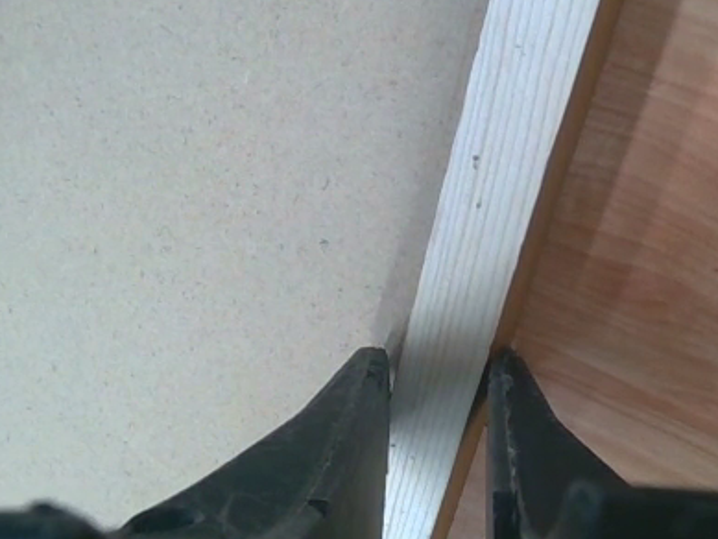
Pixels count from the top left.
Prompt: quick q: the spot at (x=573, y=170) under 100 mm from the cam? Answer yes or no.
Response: no

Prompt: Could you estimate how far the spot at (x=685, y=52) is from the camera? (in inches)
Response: 4.6 in

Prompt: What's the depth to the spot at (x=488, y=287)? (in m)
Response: 0.133 m

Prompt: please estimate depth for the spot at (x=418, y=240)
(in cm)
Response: 15.0 cm

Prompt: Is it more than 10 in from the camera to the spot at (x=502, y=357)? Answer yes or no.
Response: no

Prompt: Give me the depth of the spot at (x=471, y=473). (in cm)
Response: 16.1 cm

